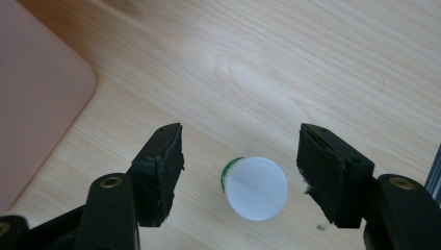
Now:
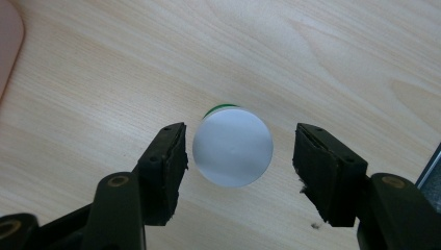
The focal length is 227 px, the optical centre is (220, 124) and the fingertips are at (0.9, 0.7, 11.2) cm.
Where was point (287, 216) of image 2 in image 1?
out of view
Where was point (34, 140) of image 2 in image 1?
[77, 175]
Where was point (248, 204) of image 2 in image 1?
out of view
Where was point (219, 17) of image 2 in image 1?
[242, 92]
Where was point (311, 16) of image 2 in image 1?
[309, 97]
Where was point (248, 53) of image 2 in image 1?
[262, 120]
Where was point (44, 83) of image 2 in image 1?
[98, 129]
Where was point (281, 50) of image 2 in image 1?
[287, 119]
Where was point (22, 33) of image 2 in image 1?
[92, 91]
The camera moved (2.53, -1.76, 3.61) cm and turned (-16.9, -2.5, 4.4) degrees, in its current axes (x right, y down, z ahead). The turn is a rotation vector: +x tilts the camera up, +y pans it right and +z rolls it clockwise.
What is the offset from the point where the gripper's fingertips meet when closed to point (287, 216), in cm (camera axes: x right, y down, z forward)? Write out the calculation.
Same point in image 1: out of view, so can't triangulate
Depth: about 17.5 cm
Right of the camera = (x - centre x) * depth / focal length = (287 - 220) * 17.5 / 227 = 5.2 cm
Down from the camera = (y - centre y) * depth / focal length = (216 - 124) * 17.5 / 227 = 7.1 cm
Offset = (right, down, depth) - fingertips = (5.2, 7.1, 17.5) - (0.9, 0.7, 11.2) = (4.3, 6.4, 6.3) cm
Between the fingers? no
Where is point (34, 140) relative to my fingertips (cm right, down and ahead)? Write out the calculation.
Same point in image 1: (77, 175)
Lens distortion: small
With the camera's turn undone = (77, 175) rotated by (16.9, 2.5, -4.4) degrees = (96, 117)
Disparity in x = 96 - 34 = 62 px
Pixels from centre = 96 - 220 = -124 px
Depth = (focal length * move right - pixels from centre * move ahead) / disparity = (227 * 2.53 - (-124) * 3.61) / 62 = (574.31 - (-447.64)) / 62 = 1021.95 / 62 = 16.5 cm
Right of the camera = (x - centre x) * depth / focal length = (34 - 220) * 16.5 / 227 = -13.5 cm
Down from the camera = (y - centre y) * depth / focal length = (140 - 124) * 16.5 / 227 = 1.2 cm
Offset = (right, down, depth) - fingertips = (-13.5, 1.2, 16.5) - (0.9, 0.7, 11.2) = (-14.4, 0.5, 5.3) cm
Between the fingers? no
